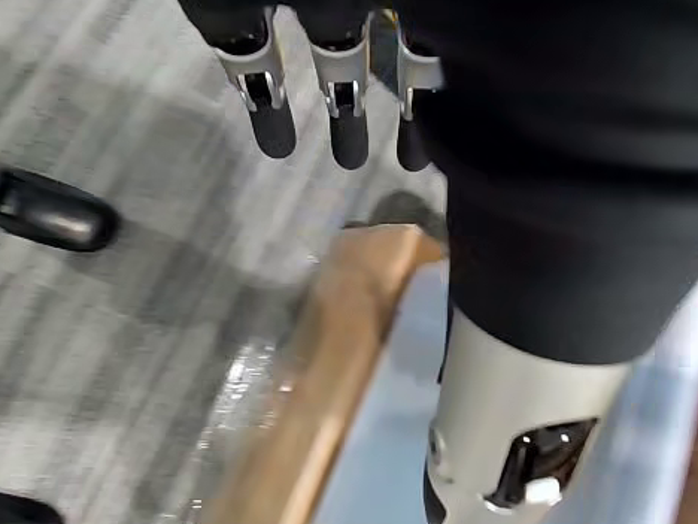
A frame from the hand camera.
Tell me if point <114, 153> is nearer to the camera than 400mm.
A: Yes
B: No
B
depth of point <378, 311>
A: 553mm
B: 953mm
A
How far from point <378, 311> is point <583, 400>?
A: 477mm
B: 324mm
A
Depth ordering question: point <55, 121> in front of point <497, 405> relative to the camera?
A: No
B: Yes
A
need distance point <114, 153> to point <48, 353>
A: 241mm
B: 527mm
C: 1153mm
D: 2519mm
A
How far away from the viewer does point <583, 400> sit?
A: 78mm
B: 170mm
A
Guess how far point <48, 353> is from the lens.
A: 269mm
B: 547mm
B
